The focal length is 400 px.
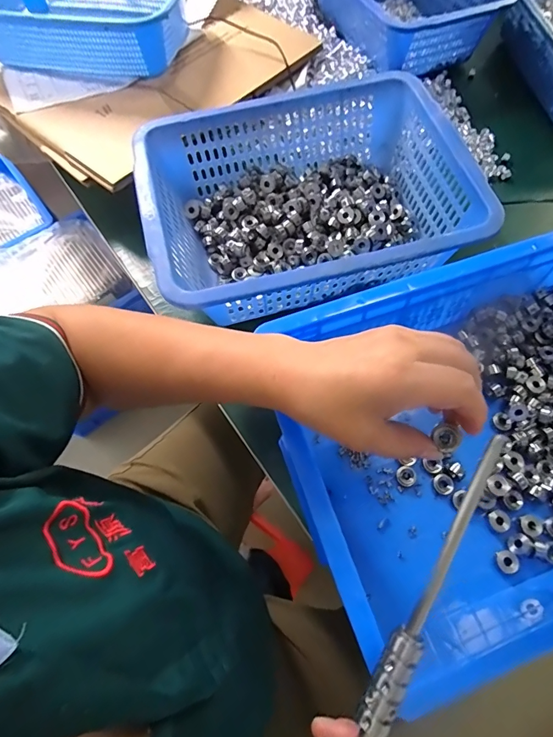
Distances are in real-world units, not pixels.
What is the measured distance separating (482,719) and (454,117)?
1374mm

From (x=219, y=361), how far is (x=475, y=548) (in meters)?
0.30

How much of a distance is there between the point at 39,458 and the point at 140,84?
1.832ft

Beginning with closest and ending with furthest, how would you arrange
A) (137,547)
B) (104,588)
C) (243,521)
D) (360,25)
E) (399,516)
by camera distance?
(104,588)
(137,547)
(399,516)
(243,521)
(360,25)

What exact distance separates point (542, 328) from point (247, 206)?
0.38 metres

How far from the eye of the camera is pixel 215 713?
0.734 ft

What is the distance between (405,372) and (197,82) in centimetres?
58.3

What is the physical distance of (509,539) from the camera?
0.36 m

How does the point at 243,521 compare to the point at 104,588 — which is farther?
the point at 243,521

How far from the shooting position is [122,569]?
22.9 cm

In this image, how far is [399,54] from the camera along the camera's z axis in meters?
0.59

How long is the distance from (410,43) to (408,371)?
1.986 feet

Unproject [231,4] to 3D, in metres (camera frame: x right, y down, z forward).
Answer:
(-0.068, -0.582, 0.656)

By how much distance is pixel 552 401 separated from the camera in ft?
1.32

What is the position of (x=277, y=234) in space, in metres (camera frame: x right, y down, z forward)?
(0.003, -0.163, 0.490)

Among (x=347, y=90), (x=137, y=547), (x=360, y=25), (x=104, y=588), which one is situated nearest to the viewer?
(x=104, y=588)

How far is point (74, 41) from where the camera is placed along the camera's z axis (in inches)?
21.56

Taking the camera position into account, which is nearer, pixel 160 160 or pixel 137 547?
pixel 137 547

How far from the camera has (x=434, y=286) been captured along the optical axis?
37.9 cm

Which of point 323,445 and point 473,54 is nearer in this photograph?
point 323,445

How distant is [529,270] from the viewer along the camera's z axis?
0.41 m

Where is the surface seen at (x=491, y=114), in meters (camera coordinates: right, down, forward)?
(0.345, -0.403, 0.618)

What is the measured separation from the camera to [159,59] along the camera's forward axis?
561 millimetres
